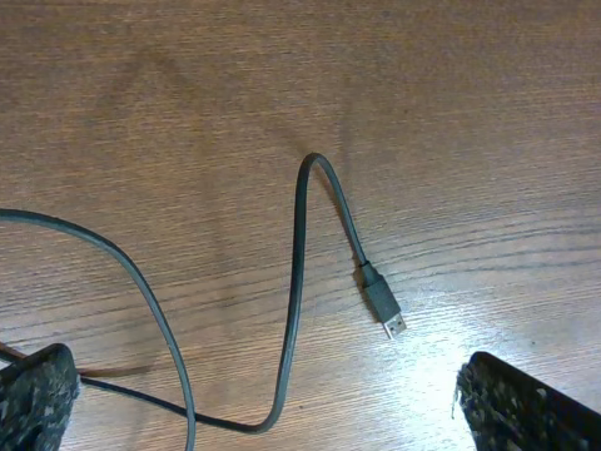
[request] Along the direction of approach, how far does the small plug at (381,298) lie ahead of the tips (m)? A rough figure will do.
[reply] 0.13 meters
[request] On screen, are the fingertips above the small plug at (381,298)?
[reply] no
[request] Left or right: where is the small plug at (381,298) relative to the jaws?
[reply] right
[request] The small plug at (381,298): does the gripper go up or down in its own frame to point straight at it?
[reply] down
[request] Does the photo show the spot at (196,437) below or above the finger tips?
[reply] below
